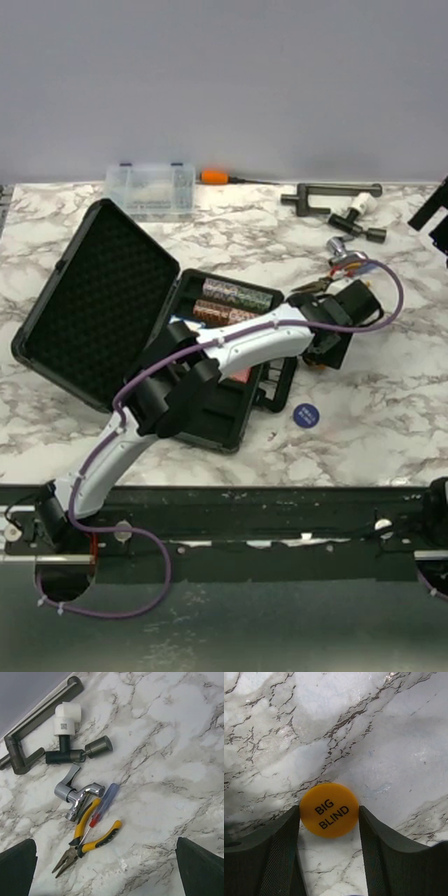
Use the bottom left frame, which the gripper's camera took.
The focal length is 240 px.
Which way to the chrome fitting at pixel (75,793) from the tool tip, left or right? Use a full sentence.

Relative to my fingers, the chrome fitting at pixel (75,793) is on my left.

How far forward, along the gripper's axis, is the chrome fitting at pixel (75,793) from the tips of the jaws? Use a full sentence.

Projected onto the approach axis, the distance from the fingertips to the chrome fitting at pixel (75,793) comes to 21.0 cm.

